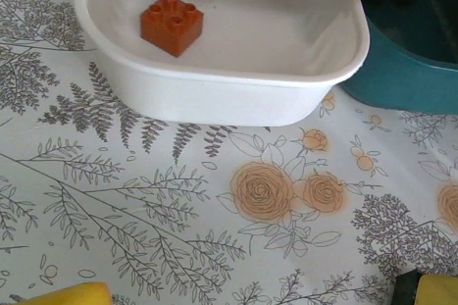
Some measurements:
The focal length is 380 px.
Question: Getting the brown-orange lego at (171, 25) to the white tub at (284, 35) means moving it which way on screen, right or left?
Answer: right

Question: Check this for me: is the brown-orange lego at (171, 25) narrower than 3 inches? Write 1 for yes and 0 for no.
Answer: 1

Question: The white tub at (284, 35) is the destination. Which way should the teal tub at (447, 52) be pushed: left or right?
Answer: left

